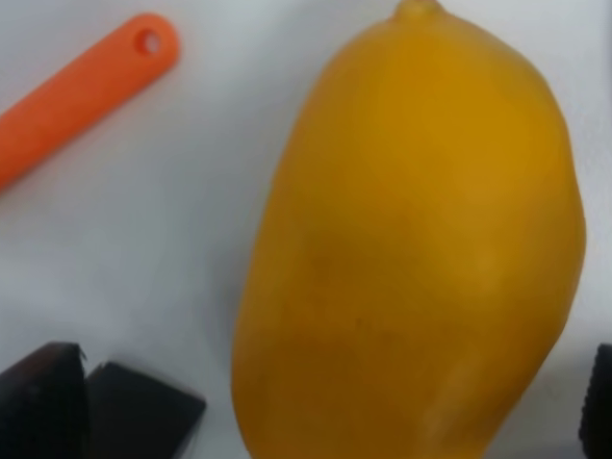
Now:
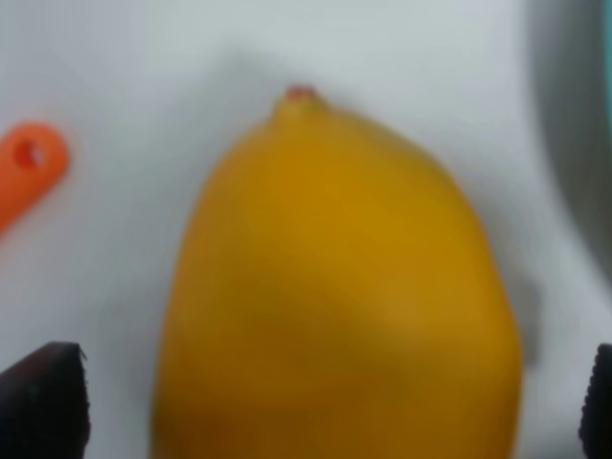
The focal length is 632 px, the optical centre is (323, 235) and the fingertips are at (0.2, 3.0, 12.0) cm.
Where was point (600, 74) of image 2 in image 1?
out of view
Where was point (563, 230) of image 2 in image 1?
out of view
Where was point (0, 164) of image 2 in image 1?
[120, 47]
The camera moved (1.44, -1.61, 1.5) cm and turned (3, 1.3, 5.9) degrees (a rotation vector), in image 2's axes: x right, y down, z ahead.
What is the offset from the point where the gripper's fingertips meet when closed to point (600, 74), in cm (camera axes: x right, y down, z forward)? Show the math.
In image 1: out of view, so can't triangulate
Depth ~ 13.1 cm
Right of the camera = (x - centre x) * depth / focal length = (600 - 323) * 13.1 / 632 = 5.7 cm
Down from the camera = (y - centre y) * depth / focal length = (74 - 235) * 13.1 / 632 = -3.3 cm
From the fingertips = (right, down, depth) - fingertips = (5.7, -3.3, 13.1) - (0.2, 3.0, 12.0) = (5.5, -6.3, 1.1) cm
Is that point where the fingertips would close? no
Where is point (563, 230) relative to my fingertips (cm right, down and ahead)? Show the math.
In image 1: out of view, so can't triangulate
Depth ~ 13.9 cm
Right of the camera = (x - centre x) * depth / focal length = (563 - 323) * 13.9 / 632 = 5.3 cm
Down from the camera = (y - centre y) * depth / focal length = (230 - 235) * 13.9 / 632 = -0.1 cm
From the fingertips = (right, down, depth) - fingertips = (5.3, -0.1, 13.9) - (0.2, 3.0, 12.0) = (5.1, -3.1, 1.9) cm
Is that point where the fingertips would close? no
